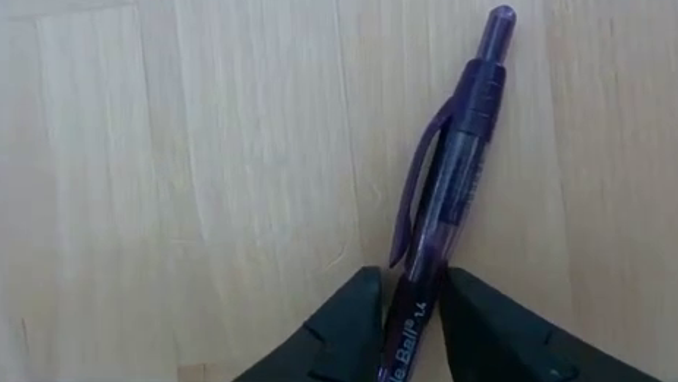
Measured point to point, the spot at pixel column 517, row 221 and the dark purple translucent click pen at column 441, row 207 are 2.0 centimeters apart.
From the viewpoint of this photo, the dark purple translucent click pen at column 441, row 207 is 9.8 centimeters away.
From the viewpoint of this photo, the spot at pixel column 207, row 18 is 11.1 centimeters away.
